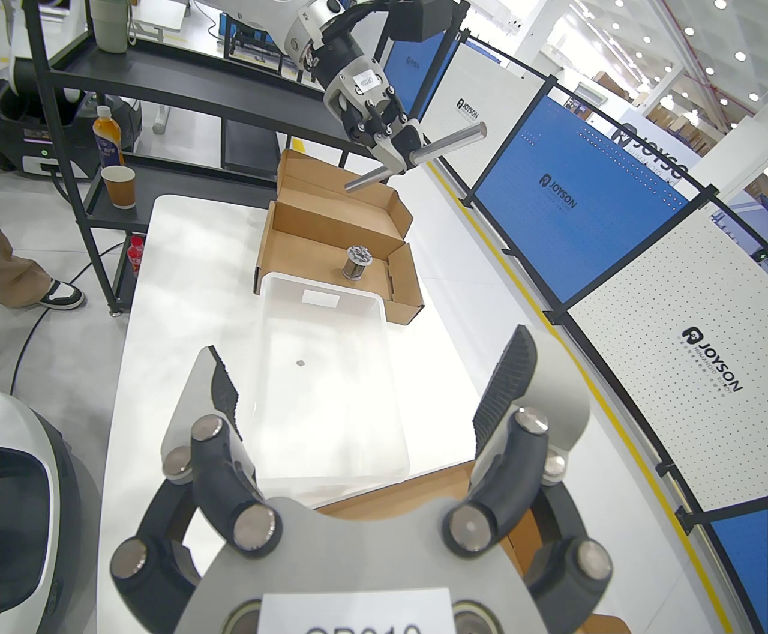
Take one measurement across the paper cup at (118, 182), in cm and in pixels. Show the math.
Actual size ~ 10.3 cm
Edge pixels: (118, 166), (118, 208)
Apparent size = 208 - 166 = 42 px
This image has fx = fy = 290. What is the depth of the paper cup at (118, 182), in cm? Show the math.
Depth = focal length * actual size / apparent size = 290 * 10.3 / 42 = 71.1 cm
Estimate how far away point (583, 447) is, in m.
1.343
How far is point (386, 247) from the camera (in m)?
0.668
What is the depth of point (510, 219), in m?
2.204
